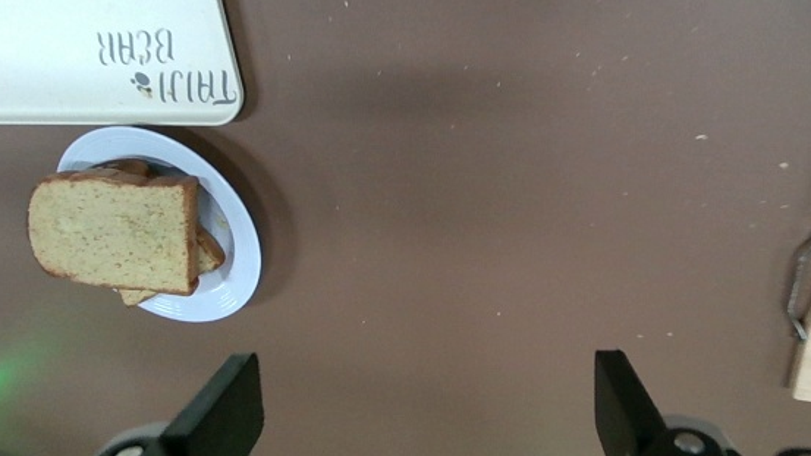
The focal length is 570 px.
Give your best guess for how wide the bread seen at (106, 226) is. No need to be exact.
0.15 metres
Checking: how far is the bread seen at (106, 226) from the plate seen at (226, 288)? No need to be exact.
0.12 metres
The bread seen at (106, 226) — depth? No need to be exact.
0.50 metres
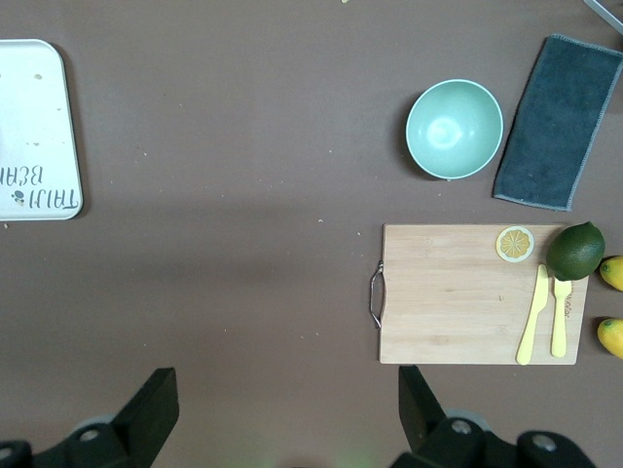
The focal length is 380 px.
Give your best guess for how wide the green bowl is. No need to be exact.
0.13 metres
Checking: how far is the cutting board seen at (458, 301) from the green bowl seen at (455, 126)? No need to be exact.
0.27 metres
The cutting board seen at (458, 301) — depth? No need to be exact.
0.61 metres
